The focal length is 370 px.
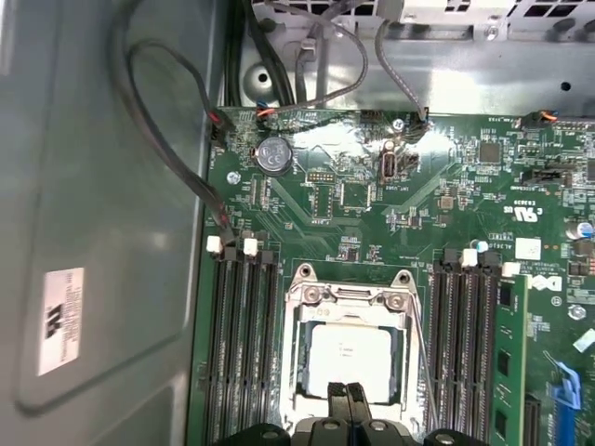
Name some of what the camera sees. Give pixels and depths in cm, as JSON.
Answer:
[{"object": "cpu cover", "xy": [398, 358], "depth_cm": 20.0}, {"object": "green motherboard", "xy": [372, 195], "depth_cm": 21.2}]

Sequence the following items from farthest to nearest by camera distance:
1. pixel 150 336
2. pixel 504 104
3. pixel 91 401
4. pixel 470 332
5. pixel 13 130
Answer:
pixel 504 104 → pixel 470 332 → pixel 150 336 → pixel 91 401 → pixel 13 130

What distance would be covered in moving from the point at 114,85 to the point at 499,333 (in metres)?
0.208

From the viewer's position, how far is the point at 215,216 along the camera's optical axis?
18.2cm

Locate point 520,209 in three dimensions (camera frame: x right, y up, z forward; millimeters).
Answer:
(123, 10, 204)

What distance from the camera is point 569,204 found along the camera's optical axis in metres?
0.202

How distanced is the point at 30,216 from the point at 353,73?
0.196 meters

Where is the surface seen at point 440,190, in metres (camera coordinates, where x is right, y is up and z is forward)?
(0.080, 0.020, 0.209)

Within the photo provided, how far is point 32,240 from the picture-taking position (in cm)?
9.8

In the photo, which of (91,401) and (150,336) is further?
(150,336)

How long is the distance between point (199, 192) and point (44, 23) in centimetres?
7.8

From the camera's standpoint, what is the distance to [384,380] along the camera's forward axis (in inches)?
7.74

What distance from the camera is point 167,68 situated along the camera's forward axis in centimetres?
16.9

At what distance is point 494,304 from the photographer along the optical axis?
0.641 feet

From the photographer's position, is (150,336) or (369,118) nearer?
(150,336)

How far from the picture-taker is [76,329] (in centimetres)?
11.9

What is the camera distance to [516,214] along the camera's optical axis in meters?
0.204
